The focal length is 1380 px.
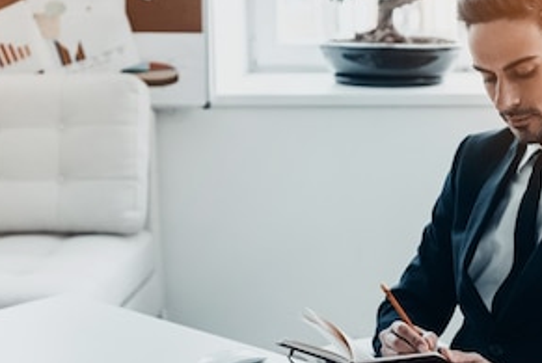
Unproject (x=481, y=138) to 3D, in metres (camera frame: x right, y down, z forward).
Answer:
(0.36, -0.07, 2.32)

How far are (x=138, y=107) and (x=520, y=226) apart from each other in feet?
5.55

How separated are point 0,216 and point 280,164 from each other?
75 centimetres

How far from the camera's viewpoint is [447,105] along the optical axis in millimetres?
3640

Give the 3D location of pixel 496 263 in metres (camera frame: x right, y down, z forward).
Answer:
(0.36, 0.13, 2.20)

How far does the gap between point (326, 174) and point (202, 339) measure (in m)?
1.65

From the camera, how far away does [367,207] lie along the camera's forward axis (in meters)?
3.74

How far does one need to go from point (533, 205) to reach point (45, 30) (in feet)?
6.53

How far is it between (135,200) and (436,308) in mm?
1409

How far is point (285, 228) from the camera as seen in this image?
380 centimetres

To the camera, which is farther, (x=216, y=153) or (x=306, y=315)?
(x=216, y=153)

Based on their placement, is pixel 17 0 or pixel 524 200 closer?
pixel 524 200

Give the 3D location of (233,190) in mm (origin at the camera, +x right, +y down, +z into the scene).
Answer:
(-102, 26, 3801)

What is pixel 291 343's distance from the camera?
6.39 ft

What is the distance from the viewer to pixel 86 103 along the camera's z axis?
363cm

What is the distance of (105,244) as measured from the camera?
350cm

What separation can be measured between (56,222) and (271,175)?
59 cm

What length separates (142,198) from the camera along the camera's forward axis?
362cm

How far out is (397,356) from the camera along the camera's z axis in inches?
71.2

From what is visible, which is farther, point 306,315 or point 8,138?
point 8,138

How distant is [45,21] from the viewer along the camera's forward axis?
3.78 metres
